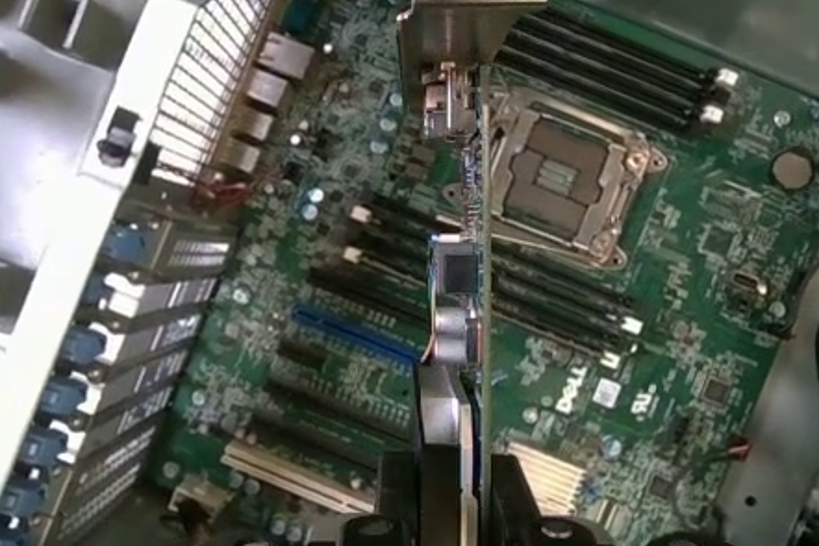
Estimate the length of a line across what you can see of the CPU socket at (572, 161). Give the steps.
True size: about 6.9 cm
Opposite edges: (545, 237), (590, 113)
Apparent size = sqrt((590 - 545)^2 + (237 - 113)^2) = 132 px
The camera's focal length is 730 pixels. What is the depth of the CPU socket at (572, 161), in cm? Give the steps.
Distance from the camera = focal length * true size / apparent size = 730 * 6.9 / 132 = 38.2 cm
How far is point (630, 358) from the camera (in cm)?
38.3
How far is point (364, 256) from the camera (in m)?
0.372
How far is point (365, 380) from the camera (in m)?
0.384
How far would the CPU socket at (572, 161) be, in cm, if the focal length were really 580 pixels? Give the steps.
Distance from the camera = focal length * true size / apparent size = 580 * 6.9 / 132 = 30.3 cm
